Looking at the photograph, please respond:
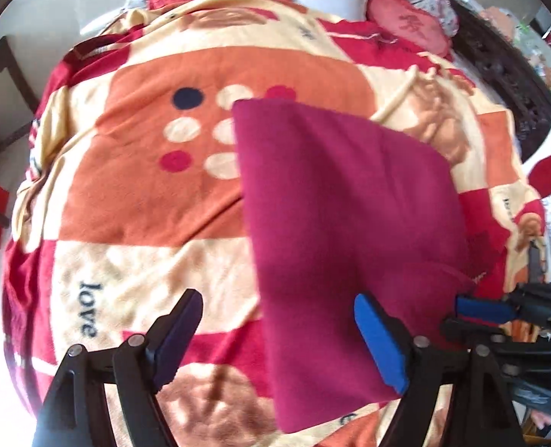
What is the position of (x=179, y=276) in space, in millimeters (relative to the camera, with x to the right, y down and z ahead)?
(-81, 44, 181)

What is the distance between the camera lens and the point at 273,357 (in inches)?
5.24

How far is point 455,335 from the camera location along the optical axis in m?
0.100

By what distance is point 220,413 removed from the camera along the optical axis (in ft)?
0.484

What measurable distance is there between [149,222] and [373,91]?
0.958 ft

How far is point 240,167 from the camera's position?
0.169 m

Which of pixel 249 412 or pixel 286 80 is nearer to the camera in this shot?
pixel 249 412

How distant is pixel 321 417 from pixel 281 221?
147mm

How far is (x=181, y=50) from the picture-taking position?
22.2 centimetres

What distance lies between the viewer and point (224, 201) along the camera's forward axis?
0.683ft

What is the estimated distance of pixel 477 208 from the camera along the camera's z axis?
0.244m

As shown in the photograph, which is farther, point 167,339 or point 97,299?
point 97,299

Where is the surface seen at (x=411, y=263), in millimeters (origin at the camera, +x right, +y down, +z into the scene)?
(102, 29, 151)

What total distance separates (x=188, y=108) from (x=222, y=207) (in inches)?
4.70

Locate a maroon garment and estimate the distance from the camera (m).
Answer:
(344, 237), 0.151 m

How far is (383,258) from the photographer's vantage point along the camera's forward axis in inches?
6.00

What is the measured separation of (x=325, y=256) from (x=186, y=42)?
31.6cm

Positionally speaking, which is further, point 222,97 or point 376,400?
point 222,97
